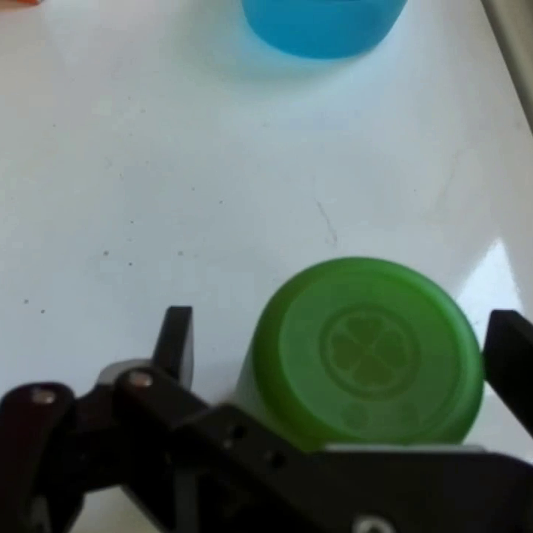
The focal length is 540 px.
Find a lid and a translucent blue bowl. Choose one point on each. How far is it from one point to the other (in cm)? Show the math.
Lid: at (369, 365), depth ≈ 12.9 cm
Translucent blue bowl: at (317, 28), depth ≈ 32.5 cm
Difference across the image ≈ 16.8 cm
Depth difference = 32.5 - 12.9 = 19.6 cm
Total distance = √(difference across the image² + depth difference²) = √(16.8² + 19.6²) = 25.8 cm
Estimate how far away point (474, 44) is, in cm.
35.4
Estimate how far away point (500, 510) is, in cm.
8.2
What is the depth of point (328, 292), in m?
0.14
